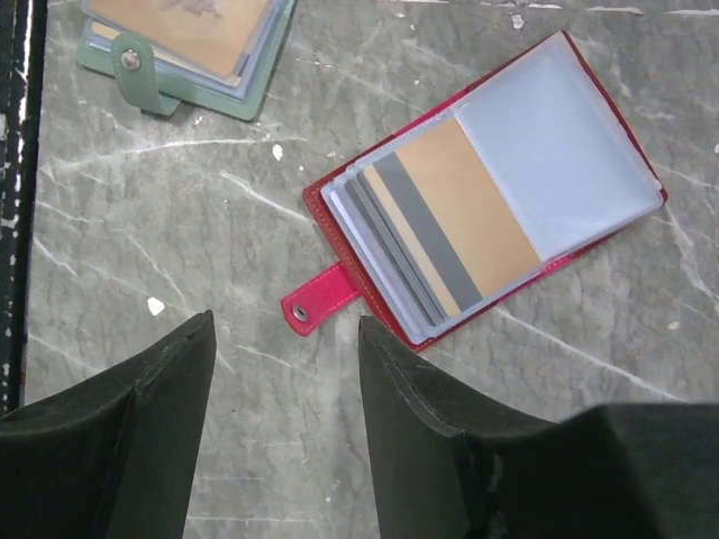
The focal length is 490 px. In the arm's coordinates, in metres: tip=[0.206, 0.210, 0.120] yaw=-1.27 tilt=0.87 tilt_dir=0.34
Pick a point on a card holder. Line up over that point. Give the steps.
Card holder: at (575, 185)
Going straight down, the gripper lands at: (301, 306)
Gap right in the picture ≈ 0.134 m
Gap up in the picture ≈ 0.058 m
Picture right, in the arm's axes = (cos(yaw), sin(yaw)) = (cos(-1.27), sin(-1.27)) = (0.296, -0.955)
Picture up, in the arm's axes = (-sin(yaw), cos(yaw)) = (0.955, 0.296)
Move = gap right × picture right + gap up × picture up = 0.134 × (0.296, -0.955) + 0.058 × (0.955, 0.296) = (0.095, -0.111) m
Goal = tip + move = (0.206, 0.210) + (0.095, -0.111) = (0.301, 0.099) m
Length of the move = √(0.095² + (-0.111)²) = 0.146 m
Lined up before the move (within 0.02 m)? 0.146 ≥ 0.02, so no
